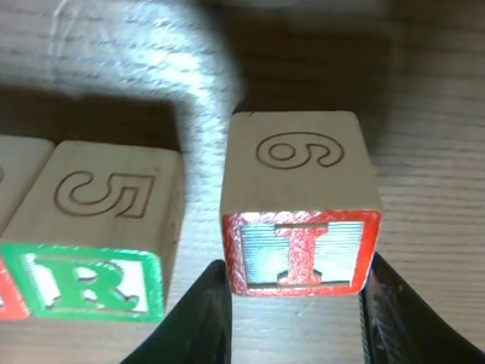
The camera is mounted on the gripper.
- With scissors working up from the picture's bottom, which of the green block @ [80, 283] or the red-faced cube @ [301, 200] do they reach first?
- The green block.
- A scanner reads this picture one horizontal line at a time, beginning with the bottom line. Which of the red-faced cube @ [301, 200] or the green block @ [80, 283] does it reach first?
- The green block.
- Imagine looking back at the camera from the far side of the scene. Would the red-faced cube @ [301, 200] be on your left or right compared to the green block @ [80, 283]?
- Left.
- If this photo were rotated 180 degrees, would the green block @ [80, 283] end up right of centre?
- Yes.
